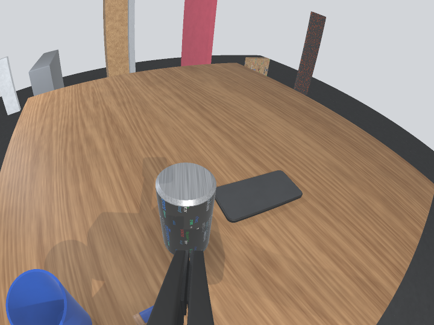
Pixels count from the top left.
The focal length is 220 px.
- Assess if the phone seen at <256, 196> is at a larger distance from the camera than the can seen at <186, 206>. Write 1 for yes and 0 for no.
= 1
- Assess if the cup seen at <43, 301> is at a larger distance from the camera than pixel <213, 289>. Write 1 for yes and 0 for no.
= 0
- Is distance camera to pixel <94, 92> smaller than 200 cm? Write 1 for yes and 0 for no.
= 1
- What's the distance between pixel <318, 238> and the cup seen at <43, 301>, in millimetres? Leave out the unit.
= 402
